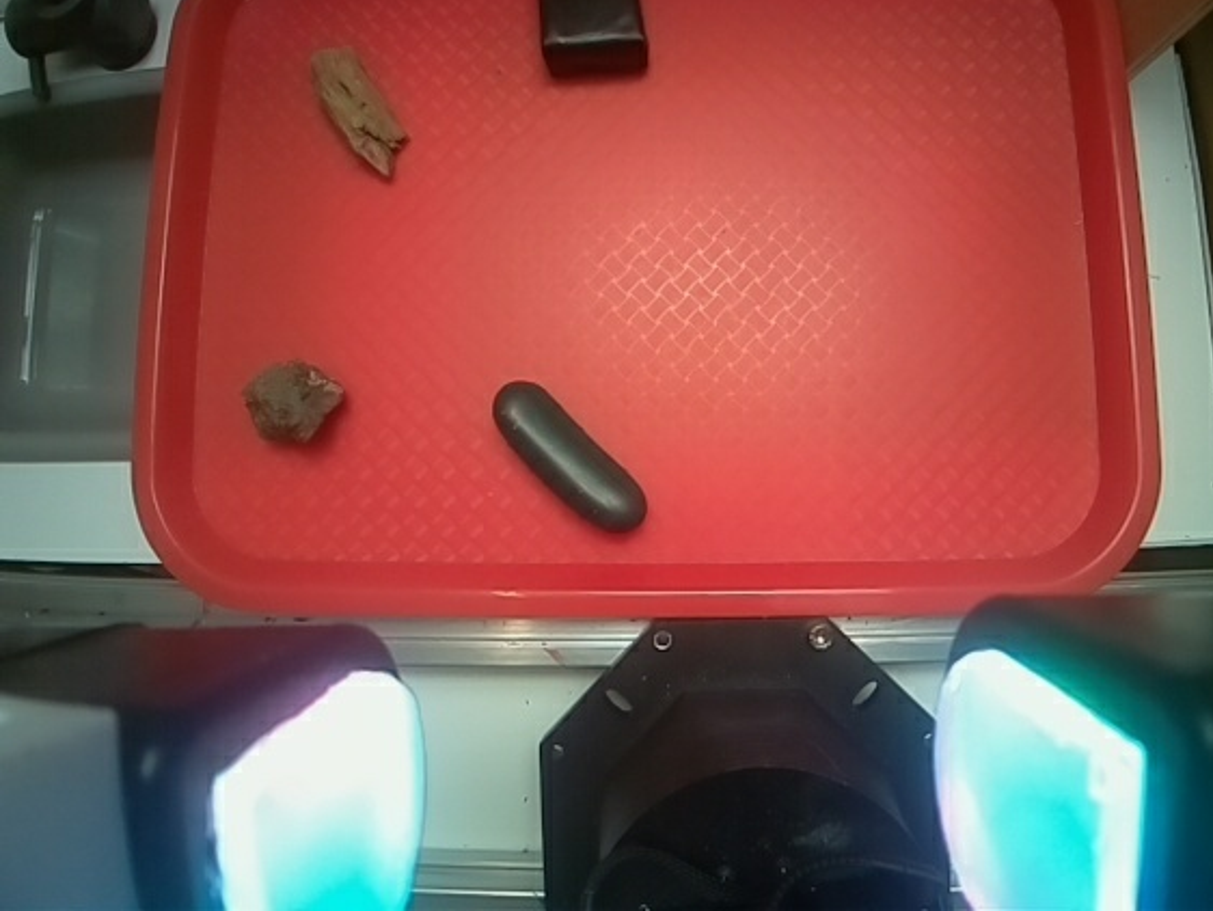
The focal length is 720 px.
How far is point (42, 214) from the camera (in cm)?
32.4
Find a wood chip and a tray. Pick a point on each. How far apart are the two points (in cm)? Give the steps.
Wood chip: at (359, 106), depth ≈ 30.1 cm
Tray: at (646, 577), depth ≈ 28.1 cm
Difference in the image plane ≈ 23.3 cm
Depth difference = 30.1 - 28.1 = 2.0 cm
Distance = sqrt(difference in the image plane^2 + depth difference^2) = sqrt(23.3^2 + 2.0^2) = 23.4 cm
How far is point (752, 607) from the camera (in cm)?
27.0
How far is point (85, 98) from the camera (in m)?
0.327
